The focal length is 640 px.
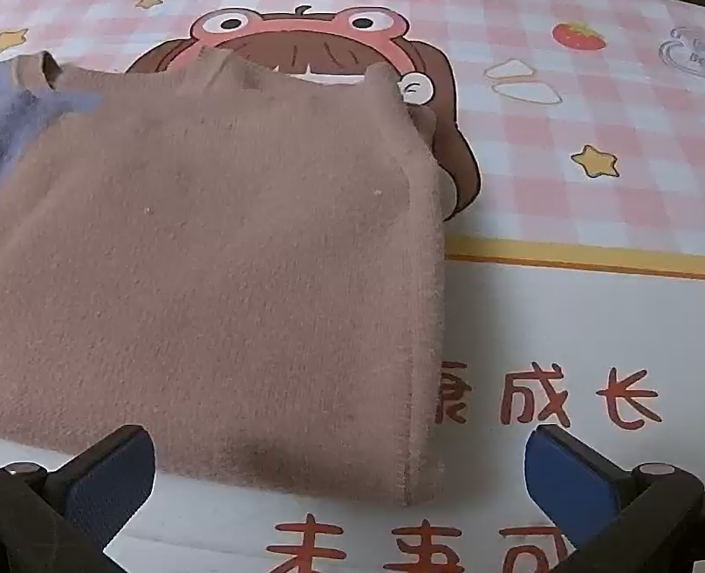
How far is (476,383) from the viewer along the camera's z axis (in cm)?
22.9

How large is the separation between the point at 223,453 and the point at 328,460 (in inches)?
1.28

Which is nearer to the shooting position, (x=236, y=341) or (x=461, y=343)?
(x=236, y=341)

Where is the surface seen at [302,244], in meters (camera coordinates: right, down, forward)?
(-0.019, -0.015, 0.240)

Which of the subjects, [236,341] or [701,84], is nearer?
[236,341]

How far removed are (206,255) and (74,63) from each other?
223 millimetres

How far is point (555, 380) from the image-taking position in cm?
23.0

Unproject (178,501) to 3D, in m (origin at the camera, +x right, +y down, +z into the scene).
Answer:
(-0.056, 0.070, 0.198)

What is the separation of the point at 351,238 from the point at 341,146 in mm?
58

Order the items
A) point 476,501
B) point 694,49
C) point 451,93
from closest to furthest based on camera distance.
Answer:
point 476,501, point 451,93, point 694,49

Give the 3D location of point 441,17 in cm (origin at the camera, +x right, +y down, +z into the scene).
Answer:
(6.0, -17.8, 40.5)

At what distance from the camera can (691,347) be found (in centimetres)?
23.9

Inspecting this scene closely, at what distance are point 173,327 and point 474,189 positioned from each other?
152 millimetres

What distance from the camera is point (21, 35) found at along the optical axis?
1.325 ft

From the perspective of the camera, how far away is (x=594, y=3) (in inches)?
17.20

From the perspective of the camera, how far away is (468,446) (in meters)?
0.213

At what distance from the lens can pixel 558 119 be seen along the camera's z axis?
33.4 cm

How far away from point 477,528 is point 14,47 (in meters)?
0.417

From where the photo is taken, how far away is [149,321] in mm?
218

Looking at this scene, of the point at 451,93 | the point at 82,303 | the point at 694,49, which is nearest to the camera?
the point at 82,303

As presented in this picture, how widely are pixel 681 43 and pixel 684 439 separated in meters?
0.322

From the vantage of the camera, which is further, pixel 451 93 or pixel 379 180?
pixel 451 93

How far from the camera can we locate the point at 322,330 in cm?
21.6
